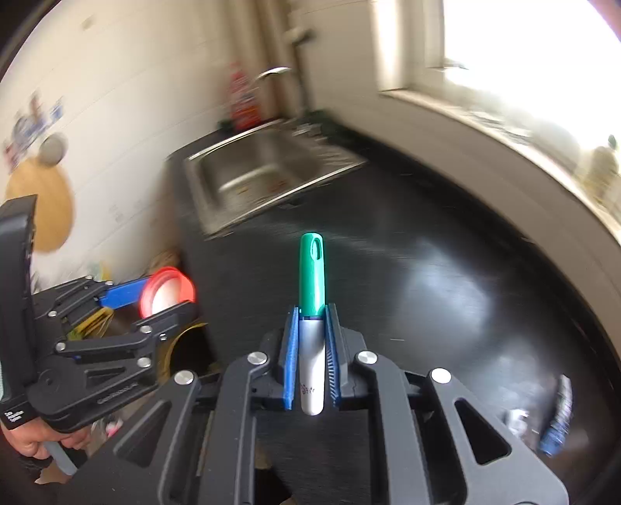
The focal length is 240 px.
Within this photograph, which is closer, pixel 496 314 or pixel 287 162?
pixel 496 314

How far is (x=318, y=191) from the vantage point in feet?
1.719

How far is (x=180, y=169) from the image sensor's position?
74.4cm

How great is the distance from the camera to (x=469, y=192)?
41.4 cm

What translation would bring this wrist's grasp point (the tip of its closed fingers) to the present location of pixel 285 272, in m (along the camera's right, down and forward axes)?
(-0.044, -0.010, 0.257)

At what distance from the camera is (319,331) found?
11.2 cm

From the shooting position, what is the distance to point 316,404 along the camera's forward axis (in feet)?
0.361

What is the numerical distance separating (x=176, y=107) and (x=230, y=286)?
36.62 inches

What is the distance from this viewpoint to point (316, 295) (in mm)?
120

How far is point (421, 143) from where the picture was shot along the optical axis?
1.503 feet

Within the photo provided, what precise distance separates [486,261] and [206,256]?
1.748 ft

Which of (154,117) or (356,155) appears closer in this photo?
(356,155)

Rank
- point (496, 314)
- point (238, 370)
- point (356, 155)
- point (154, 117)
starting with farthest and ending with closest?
1. point (154, 117)
2. point (356, 155)
3. point (496, 314)
4. point (238, 370)

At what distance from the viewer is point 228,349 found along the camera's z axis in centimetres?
31.6

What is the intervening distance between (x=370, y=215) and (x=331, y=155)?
233mm

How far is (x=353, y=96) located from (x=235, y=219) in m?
0.463

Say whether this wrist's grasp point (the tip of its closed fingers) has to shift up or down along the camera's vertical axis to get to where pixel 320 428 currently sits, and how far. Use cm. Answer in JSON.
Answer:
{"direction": "down", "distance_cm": 17.5}

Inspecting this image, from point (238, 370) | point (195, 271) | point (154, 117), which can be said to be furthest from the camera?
point (154, 117)

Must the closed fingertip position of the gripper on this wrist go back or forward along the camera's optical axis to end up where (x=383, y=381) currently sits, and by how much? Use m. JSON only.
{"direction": "back", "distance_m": 0.064}

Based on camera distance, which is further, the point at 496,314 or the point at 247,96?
the point at 247,96

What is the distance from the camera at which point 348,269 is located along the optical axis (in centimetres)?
38.9

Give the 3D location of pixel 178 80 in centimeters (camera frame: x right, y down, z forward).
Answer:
(-58.2, -76.2, 70.0)

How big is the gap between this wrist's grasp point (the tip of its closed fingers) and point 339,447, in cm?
22.1

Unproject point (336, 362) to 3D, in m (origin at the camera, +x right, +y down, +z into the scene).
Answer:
(0.009, 0.038, 0.079)

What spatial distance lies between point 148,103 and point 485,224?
126.2 cm

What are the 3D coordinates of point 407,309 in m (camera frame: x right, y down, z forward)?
(0.140, 0.079, 0.328)

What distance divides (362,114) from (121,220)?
118.2 centimetres
